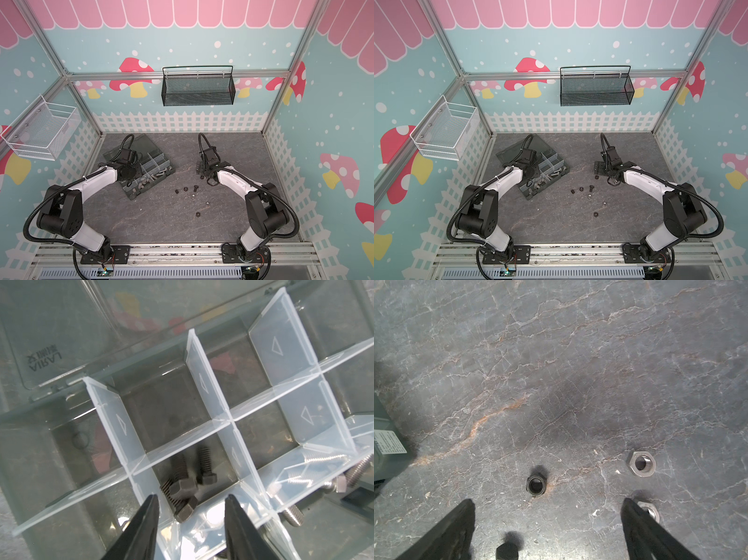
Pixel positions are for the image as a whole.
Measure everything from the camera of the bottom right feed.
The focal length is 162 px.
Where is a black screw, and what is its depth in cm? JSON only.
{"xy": [506, 556], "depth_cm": 16.2}
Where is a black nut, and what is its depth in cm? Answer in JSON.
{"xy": [536, 484], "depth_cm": 18.2}
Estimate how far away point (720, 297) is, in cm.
18.7
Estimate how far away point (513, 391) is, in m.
0.206
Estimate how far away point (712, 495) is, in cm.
16.1
